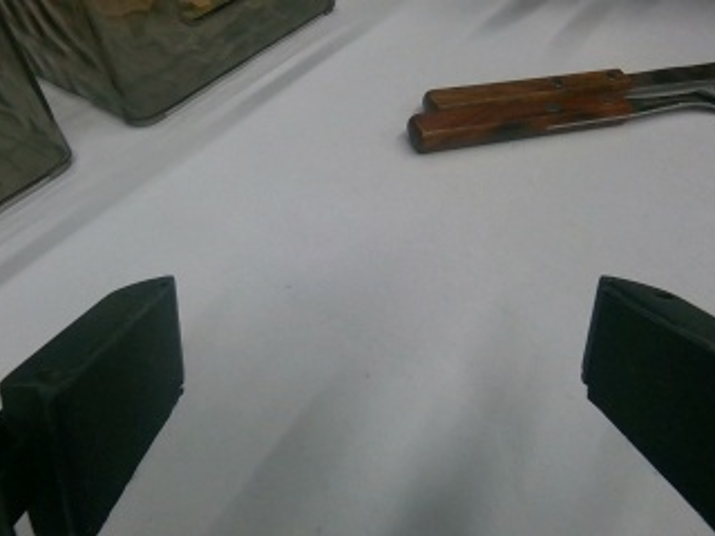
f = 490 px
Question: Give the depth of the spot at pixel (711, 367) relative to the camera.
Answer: Estimated at 6.7 centimeters.

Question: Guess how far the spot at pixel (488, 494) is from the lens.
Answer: Roughly 12.0 centimeters from the viewpoint.

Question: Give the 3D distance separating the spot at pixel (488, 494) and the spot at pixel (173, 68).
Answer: I'd say 19.8 centimeters.

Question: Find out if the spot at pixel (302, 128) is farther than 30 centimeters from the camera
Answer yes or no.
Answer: No

